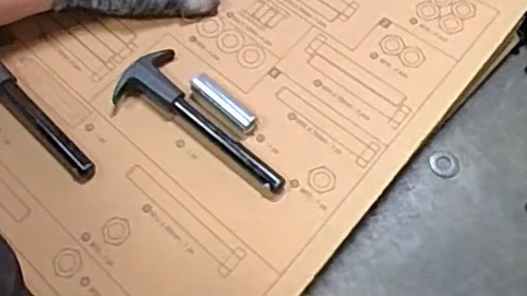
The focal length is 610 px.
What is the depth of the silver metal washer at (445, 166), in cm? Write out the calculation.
Edge pixels: (428, 165), (459, 165)
Actual span ≈ 2.2 cm
Apparent span = 459 - 428 = 31 px
Distance = focal length × actual span / apparent span = 610 × 2.2 / 31 = 43.3 cm
